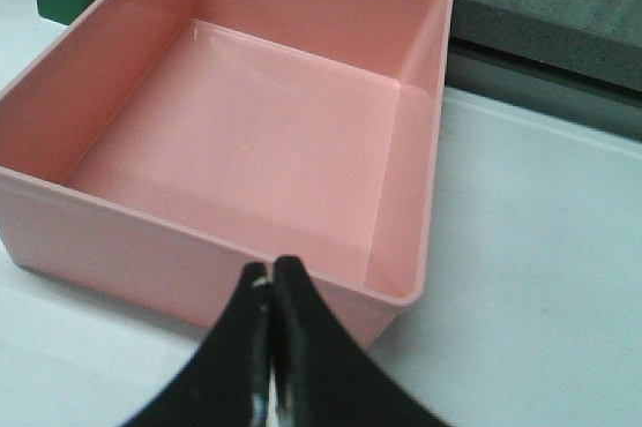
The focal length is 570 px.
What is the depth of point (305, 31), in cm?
53.6
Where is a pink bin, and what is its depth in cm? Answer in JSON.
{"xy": [234, 110], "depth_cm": 47.5}
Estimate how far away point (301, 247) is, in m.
0.389
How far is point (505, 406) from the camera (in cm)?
33.7
